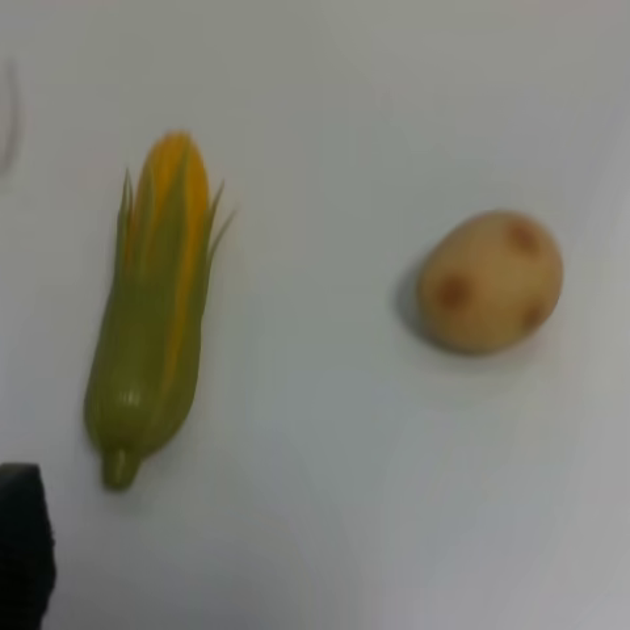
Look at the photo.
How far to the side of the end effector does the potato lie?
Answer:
Compared with the fingertips, the potato sits off to the side by 53 millimeters right.
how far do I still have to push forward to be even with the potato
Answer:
In the pointing direction, the distance still to close between the jaws and the potato is 253 millimeters.
